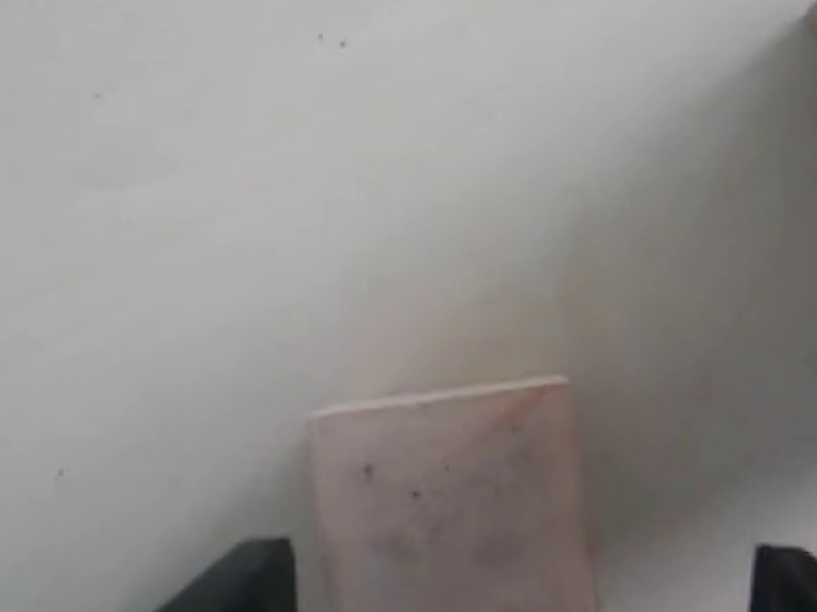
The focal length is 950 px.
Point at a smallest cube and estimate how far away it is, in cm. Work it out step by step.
Pixel: (450, 490)
Endpoints: (325, 542), (582, 509)
Span in the image = sqrt((582 - 325)^2 + (542 - 509)^2) = 259 px
Actual span ≈ 3.8 cm
Depth = focal length * actual span / span in the image = 950 * 3.8 / 259 = 13.9 cm
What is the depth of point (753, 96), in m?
0.184
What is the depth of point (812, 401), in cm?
18.3
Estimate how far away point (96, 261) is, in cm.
18.0
